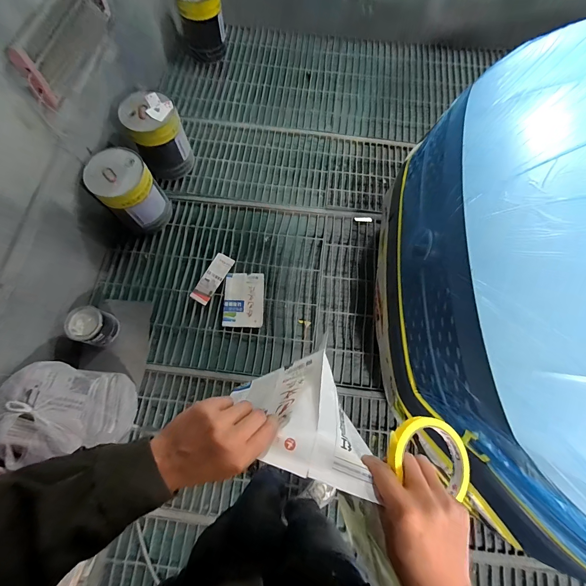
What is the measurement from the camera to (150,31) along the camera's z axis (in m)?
1.642

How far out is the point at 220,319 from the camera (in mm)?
1500

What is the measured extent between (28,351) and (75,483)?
129.4cm

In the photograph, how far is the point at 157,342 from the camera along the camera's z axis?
145.6 centimetres

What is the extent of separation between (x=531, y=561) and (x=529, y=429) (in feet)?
3.086

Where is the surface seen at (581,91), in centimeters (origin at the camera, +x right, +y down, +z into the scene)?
(74.9, -52.5, 77.8)

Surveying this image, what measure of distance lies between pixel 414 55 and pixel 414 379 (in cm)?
212.3

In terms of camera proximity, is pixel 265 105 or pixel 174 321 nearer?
pixel 174 321

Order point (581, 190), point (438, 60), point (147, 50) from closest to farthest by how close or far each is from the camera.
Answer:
point (581, 190), point (147, 50), point (438, 60)

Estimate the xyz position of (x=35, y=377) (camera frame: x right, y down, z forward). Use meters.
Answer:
(-0.970, 0.319, 1.127)

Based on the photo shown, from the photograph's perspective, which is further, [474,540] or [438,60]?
[438,60]

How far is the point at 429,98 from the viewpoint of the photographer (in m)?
1.861

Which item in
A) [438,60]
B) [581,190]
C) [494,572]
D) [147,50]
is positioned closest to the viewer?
[581,190]

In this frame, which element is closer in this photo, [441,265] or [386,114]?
[441,265]

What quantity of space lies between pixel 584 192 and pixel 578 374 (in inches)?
16.61

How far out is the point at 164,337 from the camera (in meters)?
1.470

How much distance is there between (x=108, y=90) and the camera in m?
1.427

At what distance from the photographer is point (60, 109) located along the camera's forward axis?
1.169 meters

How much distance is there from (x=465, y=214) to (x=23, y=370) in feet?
5.191

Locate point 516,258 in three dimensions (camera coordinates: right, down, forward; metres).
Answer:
(0.547, -0.085, 0.733)

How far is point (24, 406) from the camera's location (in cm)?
105.4

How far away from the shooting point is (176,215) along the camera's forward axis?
1.687m

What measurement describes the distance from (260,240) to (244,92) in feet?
3.369
